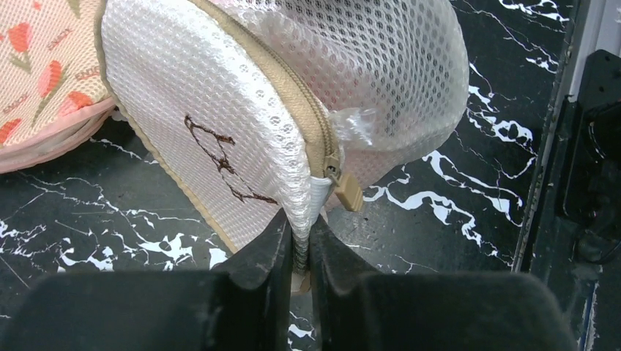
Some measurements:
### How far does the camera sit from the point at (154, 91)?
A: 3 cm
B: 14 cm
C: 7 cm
B: 14 cm

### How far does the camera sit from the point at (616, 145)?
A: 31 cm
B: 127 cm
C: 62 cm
A: 31 cm

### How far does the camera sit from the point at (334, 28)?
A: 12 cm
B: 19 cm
A: 12 cm

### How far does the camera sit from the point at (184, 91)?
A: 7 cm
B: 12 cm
B: 12 cm

